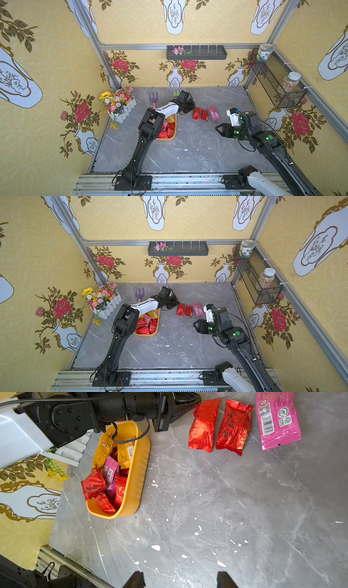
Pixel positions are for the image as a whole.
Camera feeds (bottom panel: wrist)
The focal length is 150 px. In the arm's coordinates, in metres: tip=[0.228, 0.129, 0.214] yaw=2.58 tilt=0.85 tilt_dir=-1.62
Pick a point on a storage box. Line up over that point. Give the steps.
Storage box: at (141, 472)
Where the gripper would land: (233, 551)
Offset right in the image ≈ -0.210 m
Offset up in the image ≈ 0.176 m
Image right, in the arm's axes = (cos(yaw), sin(yaw)) = (cos(2.58), sin(2.58)) = (-0.846, 0.533)
Image up, in the arm's axes = (-sin(yaw), cos(yaw)) = (-0.533, -0.846)
Move = offset right × image right + offset up × image up = -0.210 × (-0.846, 0.533) + 0.176 × (-0.533, -0.846) = (0.084, -0.261) m
Goal = tip + move = (0.228, 0.129) + (0.084, -0.261) = (0.312, -0.132) m
Distance to move = √(0.084² + (-0.261)²) = 0.274 m
Lined up before moving (within 0.02 m)? 0.274 ≥ 0.02, so no
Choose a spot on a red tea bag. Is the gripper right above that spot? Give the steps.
Red tea bag: at (204, 425)
Where the gripper would land: (233, 551)
Offset right in the image ≈ -0.029 m
Offset up in the image ≈ 0.234 m
Image right, in the arm's axes = (cos(yaw), sin(yaw)) = (cos(2.58), sin(2.58)) = (-0.846, 0.533)
Image up, in the arm's axes = (-sin(yaw), cos(yaw)) = (-0.533, -0.846)
Move = offset right × image right + offset up × image up = -0.029 × (-0.846, 0.533) + 0.234 × (-0.533, -0.846) = (-0.100, -0.213) m
Goal = tip + move = (0.228, 0.129) + (-0.100, -0.213) = (0.128, -0.084) m
Distance to move = √((-0.100)² + (-0.213)²) = 0.235 m
Lined up (within 0.02 m)? 0.235 ≥ 0.02, so no
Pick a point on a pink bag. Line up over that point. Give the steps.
Pink bag: at (277, 412)
Where the gripper would land: (233, 551)
Offset right in the image ≈ 0.094 m
Offset up in the image ≈ 0.209 m
Image right, in the arm's axes = (cos(yaw), sin(yaw)) = (cos(2.58), sin(2.58)) = (-0.846, 0.533)
Image up, in the arm's axes = (-sin(yaw), cos(yaw)) = (-0.533, -0.846)
Move = offset right × image right + offset up × image up = 0.094 × (-0.846, 0.533) + 0.209 × (-0.533, -0.846) = (-0.191, -0.127) m
Goal = tip + move = (0.228, 0.129) + (-0.191, -0.127) = (0.037, 0.002) m
Distance to move = √((-0.191)² + (-0.127)²) = 0.229 m
Lined up before moving (within 0.02 m)? 0.229 ≥ 0.02, so no
